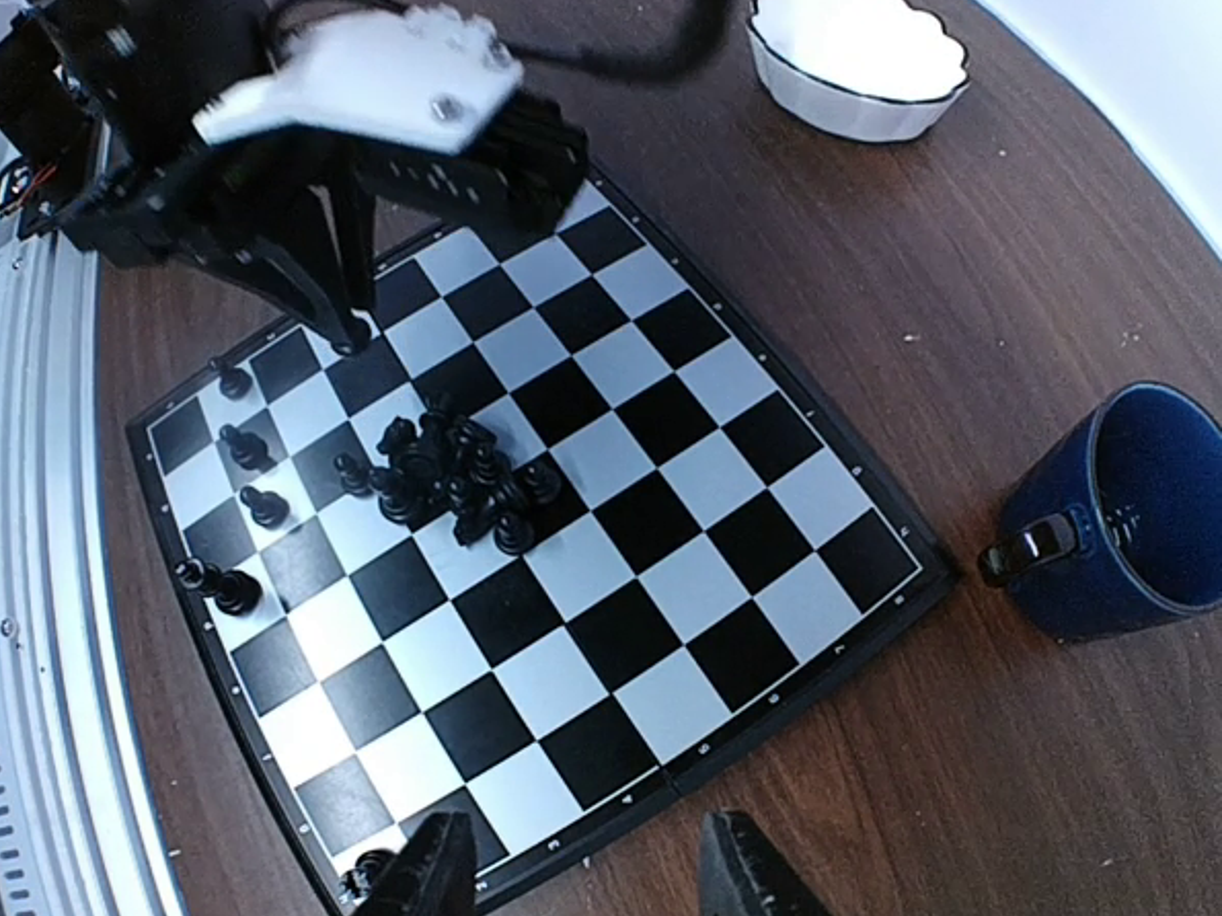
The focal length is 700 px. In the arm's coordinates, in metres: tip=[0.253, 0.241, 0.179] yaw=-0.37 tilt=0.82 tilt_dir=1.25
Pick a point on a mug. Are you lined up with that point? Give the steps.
Mug: at (1105, 551)
Where the gripper would land if lowered vertically: (612, 794)
Offset right in the image ≈ 0.168 m
Offset up in the image ≈ 0.060 m
Image right, in the arm's axes = (cos(yaw), sin(yaw)) = (cos(-0.37), sin(-0.37)) = (0.932, -0.362)
Image up, in the arm's axes = (-sin(yaw), cos(yaw)) = (0.362, 0.932)
Move = offset right · image right + offset up · image up = 0.168 · (0.932, -0.362) + 0.060 · (0.362, 0.932) = (0.178, -0.005) m
New position = tip + move = (0.253, 0.241) + (0.178, -0.005) = (0.431, 0.236) m
Distance to move = √(0.178² + (-0.005)²) = 0.178 m
Lined up (within 0.02 m)? 0.178 ≥ 0.02, so no
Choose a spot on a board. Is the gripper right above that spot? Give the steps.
Board: at (732, 553)
Where the gripper would land if lowered vertically: (612, 794)
Offset right in the image ≈ 0.048 m
Offset up in the image ≈ 0.088 m
Image right, in the arm's axes = (cos(yaw), sin(yaw)) = (cos(-0.37), sin(-0.37)) = (0.932, -0.362)
Image up, in the arm's axes = (-sin(yaw), cos(yaw)) = (0.362, 0.932)
Move = offset right · image right + offset up · image up = 0.048 · (0.932, -0.362) + 0.088 · (0.362, 0.932) = (0.077, 0.065) m
New position = tip + move = (0.253, 0.241) + (0.077, 0.065) = (0.330, 0.306) m
Distance to move = √(0.077² + 0.065²) = 0.101 m
Lined up (within 0.02 m)? 0.101 ≥ 0.02, so no
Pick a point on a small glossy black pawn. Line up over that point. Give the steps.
Small glossy black pawn: at (270, 510)
Where the gripper would land if lowered vertically: (612, 794)
Offset right in the image ≈ -0.141 m
Offset up in the image ≈ 0.111 m
Image right, in the arm's axes = (cos(yaw), sin(yaw)) = (cos(-0.37), sin(-0.37)) = (0.932, -0.362)
Image up, in the arm's axes = (-sin(yaw), cos(yaw)) = (0.362, 0.932)
Move = offset right · image right + offset up · image up = -0.141 · (0.932, -0.362) + 0.111 · (0.362, 0.932) = (-0.091, 0.154) m
New position = tip + move = (0.253, 0.241) + (-0.091, 0.154) = (0.162, 0.395) m
Distance to move = √((-0.091)² + 0.154²) = 0.179 m
Lined up to begin with (within 0.02 m)? 0.179 ≥ 0.02, so no
